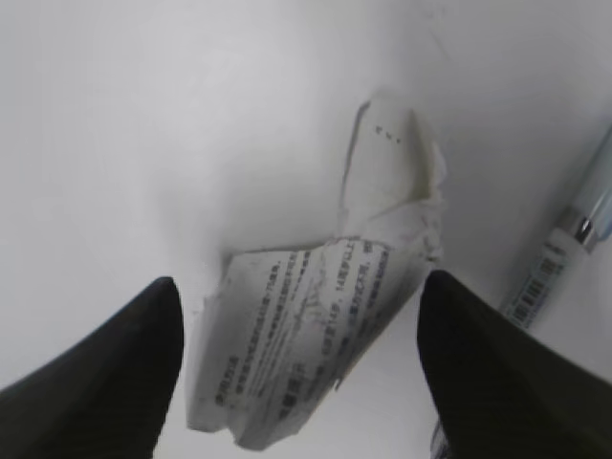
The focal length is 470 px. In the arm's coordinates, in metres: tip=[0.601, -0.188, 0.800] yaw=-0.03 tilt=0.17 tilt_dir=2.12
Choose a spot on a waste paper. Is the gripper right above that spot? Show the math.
Waste paper: pixel (320, 320)
Spot straight below the gripper: (303, 310)
Offset right in the image ≈ 0.005 m
Offset up in the image ≈ 0.004 m
Image right, in the arm's axes = (cos(yaw), sin(yaw)) = (cos(-0.03), sin(-0.03)) = (1.000, -0.030)
Image up, in the arm's axes = (-sin(yaw), cos(yaw)) = (0.030, 1.000)
Move = offset right × image right + offset up × image up = 0.005 × (1.000, -0.030) + 0.004 × (0.030, 1.000) = (0.005, 0.004) m
Goal = tip + move = (0.601, -0.188) + (0.005, 0.004) = (0.606, -0.184) m
Distance to move = √(0.005² + 0.004²) = 0.006 m
Lined up (within 0.02 m)? 0.006 < 0.02, so yes
